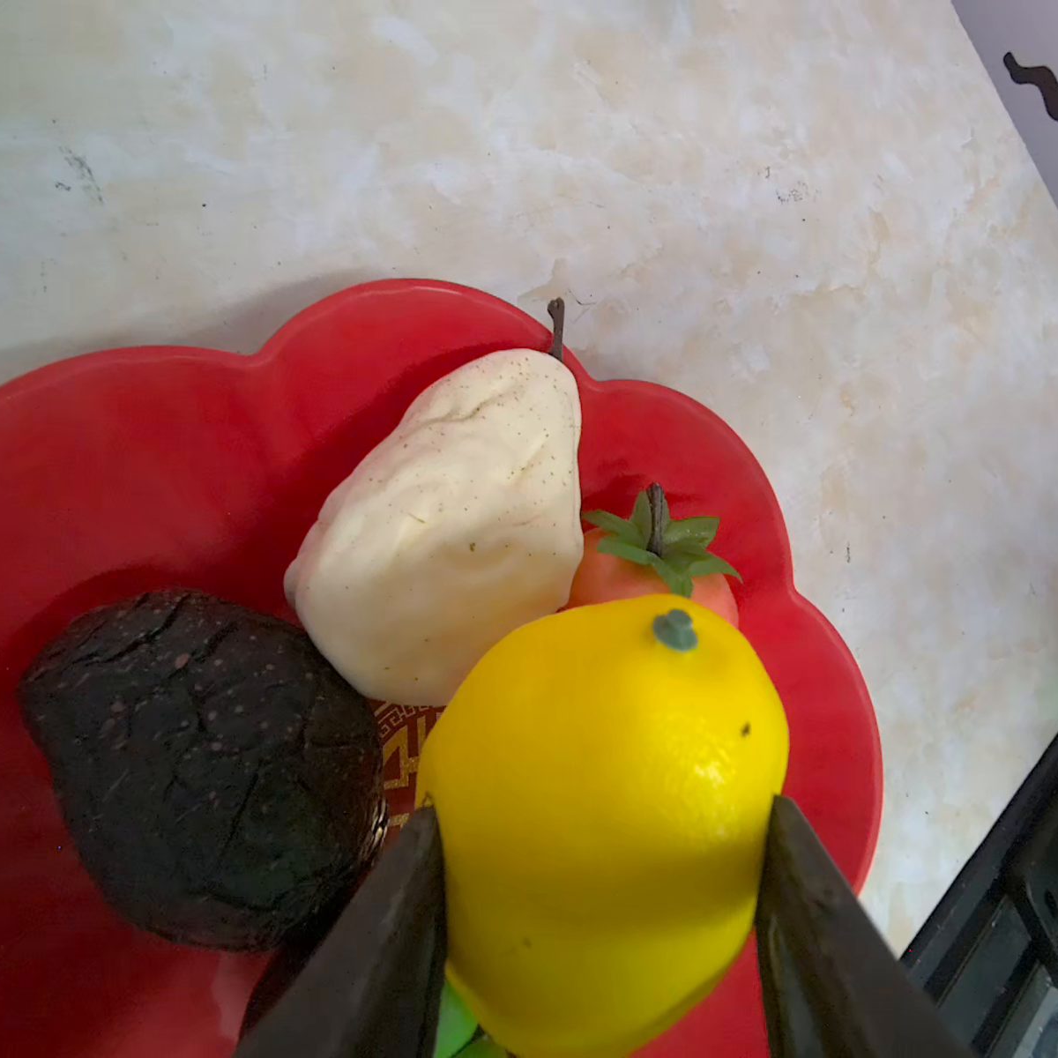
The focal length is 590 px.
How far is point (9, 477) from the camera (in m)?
0.119
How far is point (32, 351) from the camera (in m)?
0.162
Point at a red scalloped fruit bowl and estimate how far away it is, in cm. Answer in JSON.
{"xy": [57, 478], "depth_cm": 12.5}
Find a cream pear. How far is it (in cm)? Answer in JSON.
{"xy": [460, 522], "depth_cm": 13.0}
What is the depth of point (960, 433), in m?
0.326
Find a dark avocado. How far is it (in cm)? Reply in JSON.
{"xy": [193, 760], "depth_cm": 11.3}
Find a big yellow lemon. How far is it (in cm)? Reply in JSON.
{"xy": [607, 778], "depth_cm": 7.9}
